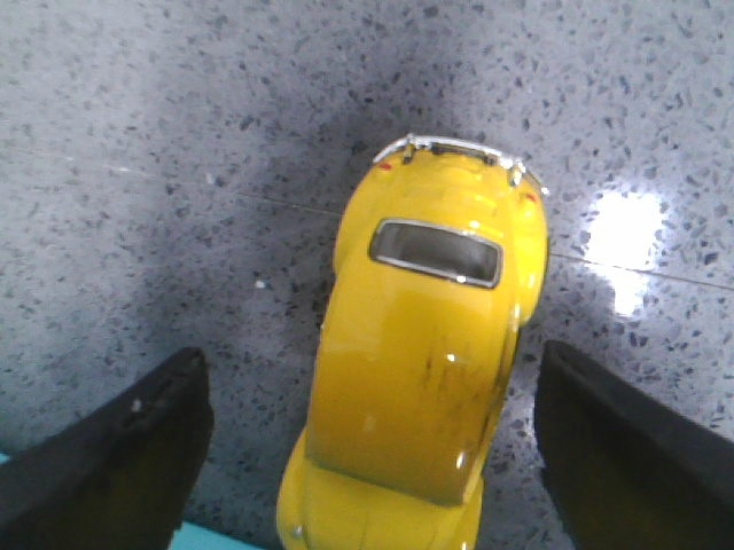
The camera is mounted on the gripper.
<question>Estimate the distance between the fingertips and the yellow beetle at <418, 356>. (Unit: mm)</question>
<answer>The fingertips are 21 mm from the yellow beetle at <418, 356>.</answer>
